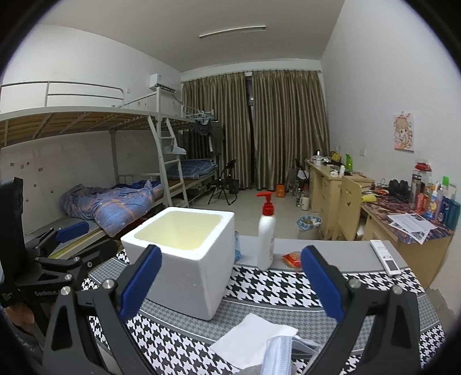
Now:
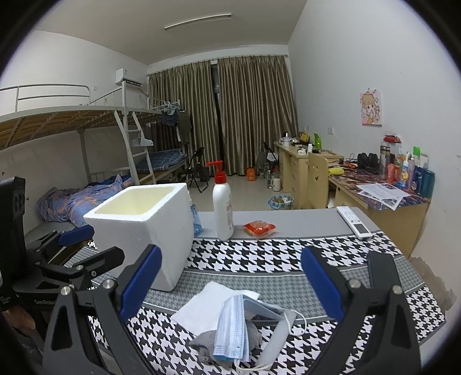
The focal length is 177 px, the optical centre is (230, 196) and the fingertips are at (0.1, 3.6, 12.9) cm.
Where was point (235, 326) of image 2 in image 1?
[281, 364]
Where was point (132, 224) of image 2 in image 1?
[183, 261]
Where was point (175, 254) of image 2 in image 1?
[217, 285]
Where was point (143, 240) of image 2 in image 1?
[191, 276]
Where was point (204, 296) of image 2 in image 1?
[244, 328]
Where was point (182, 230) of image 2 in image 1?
[226, 262]
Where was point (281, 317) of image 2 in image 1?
[315, 352]
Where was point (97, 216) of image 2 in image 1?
[138, 243]
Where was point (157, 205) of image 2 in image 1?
[208, 240]
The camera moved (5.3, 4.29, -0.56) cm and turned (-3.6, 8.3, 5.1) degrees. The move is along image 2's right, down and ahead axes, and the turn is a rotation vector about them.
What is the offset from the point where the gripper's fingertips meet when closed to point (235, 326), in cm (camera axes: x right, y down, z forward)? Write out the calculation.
In image 1: (281, 364)
Lens distortion: too large to triangulate
Depth by eye ≈ 16.3 cm
Right of the camera ≈ 0.6 cm
Down from the camera ≈ 14.9 cm
From the fingertips = (right, down, depth) − fingertips = (0.6, 14.9, 16.3) − (0.1, 3.6, 12.9) = (0.5, 11.3, 3.4) cm
Between the fingers? no
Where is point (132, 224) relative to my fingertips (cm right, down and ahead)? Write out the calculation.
In image 1: (183, 261)
Lens distortion: noticeable, but triangulation still works here
Without the rotation = (183, 261) rotated by (3.6, -8.3, -5.1) degrees = (161, 257)
Disparity in y = 257 − 224 = 33 px
Pixels from centre = 257 − 196 = 61 px
Depth = (focal length × move down − pixels from centre × move ahead) / disparity = (177 × 4.29 − 61 × (-0.56)) / 33 = (759.33 − (-34.16)) / 33 = 793.49 / 33 = 24.0 cm
Right of the camera ≈ -15.0 cm
Down from the camera ≈ 4.3 cm
From the fingertips = (right, down, depth) − fingertips = (-15.0, 4.3, 24.0) − (0.1, 3.6, 12.9) = (-15.1, 0.7, 11.1) cm
Between the fingers? no
